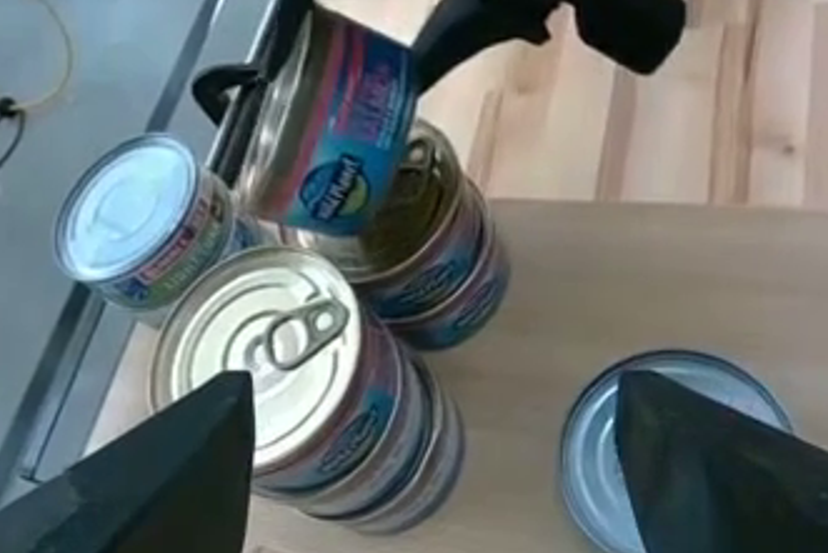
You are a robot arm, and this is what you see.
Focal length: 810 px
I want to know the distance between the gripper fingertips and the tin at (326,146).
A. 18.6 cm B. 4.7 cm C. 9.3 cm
A
